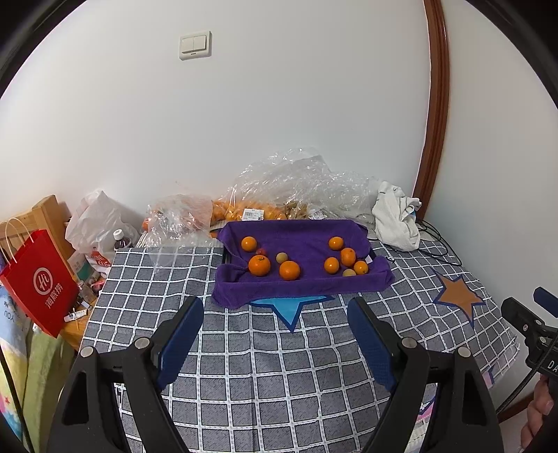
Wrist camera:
How far does the spot at pixel (403, 86) lie from the point of view of this shot?
Answer:
About 47.9 cm.
What's the depth of the spot at pixel (162, 338) in this frame?
Answer:
Roughly 7.3 cm from the viewpoint.
Distance of the spot at pixel (229, 259) from the lens?
Answer:
About 43.1 cm from the camera.
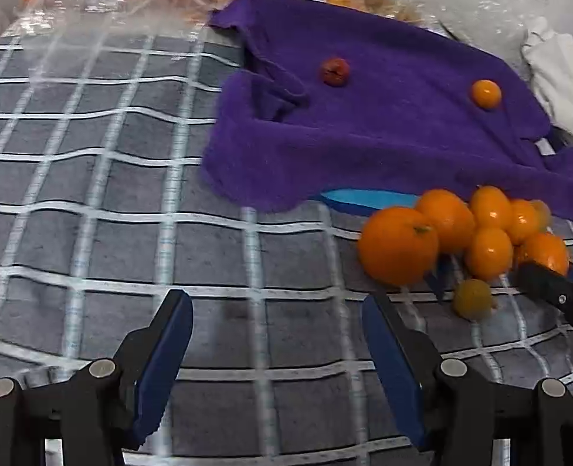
How far does the spot at pixel (167, 455) lie from the point of view of this shot?
Answer:
About 11.7 cm.
What's the depth of the spot at pixel (24, 279) in this frame?
Answer:
Roughly 13.8 cm from the viewpoint.
Distance of the spot at pixel (119, 137) from the lens?
Answer:
About 19.6 cm from the camera.
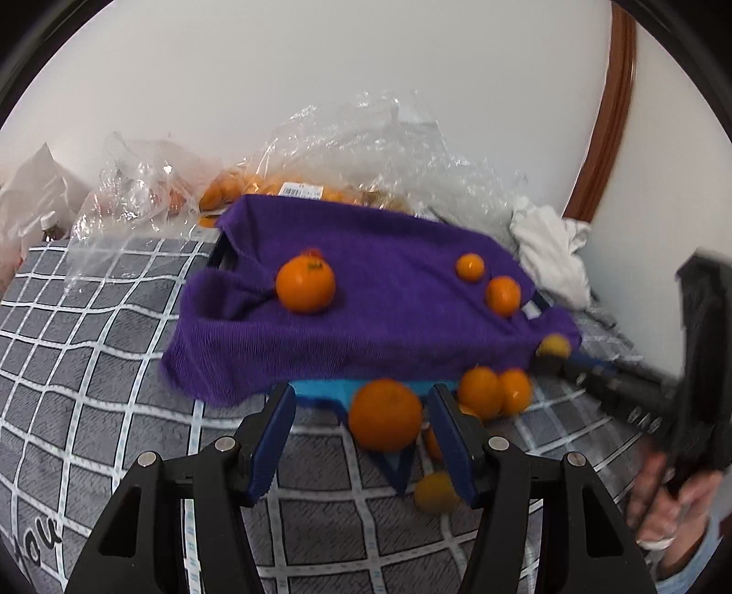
How far does the spot at pixel (263, 237) lie from the point of view of this shot?
Answer:
About 26.5 cm.
What's the depth of the spot at pixel (563, 251) in this frame?
Answer:
Roughly 32.4 cm from the viewpoint.
Distance of the spot at pixel (184, 507) from the lens?
Answer:
About 8.8 cm from the camera.
